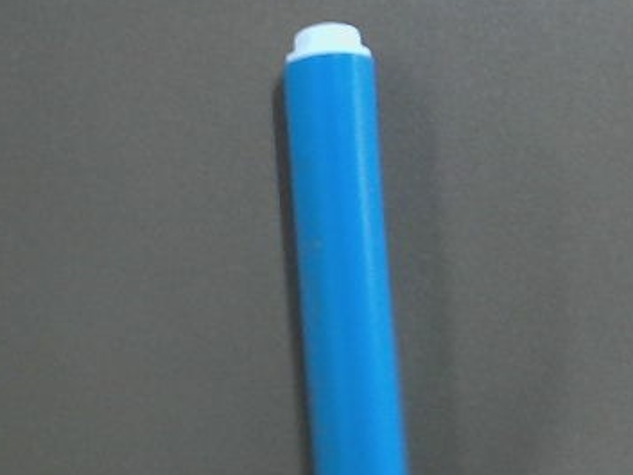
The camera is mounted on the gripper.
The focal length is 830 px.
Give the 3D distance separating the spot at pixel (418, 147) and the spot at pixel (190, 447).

approx. 70 millimeters

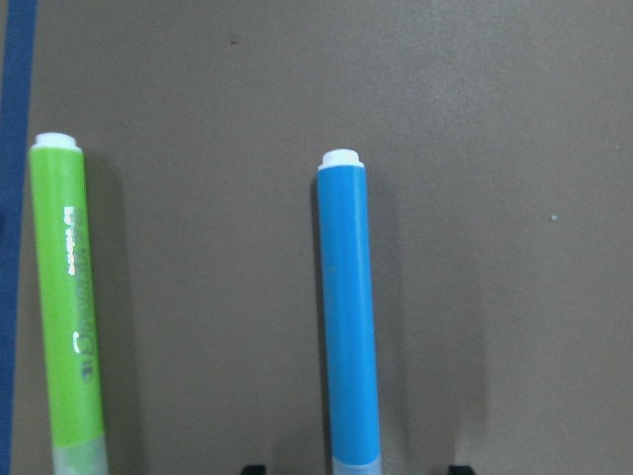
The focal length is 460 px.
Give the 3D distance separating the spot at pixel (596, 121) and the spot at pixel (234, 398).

approx. 157 millimeters

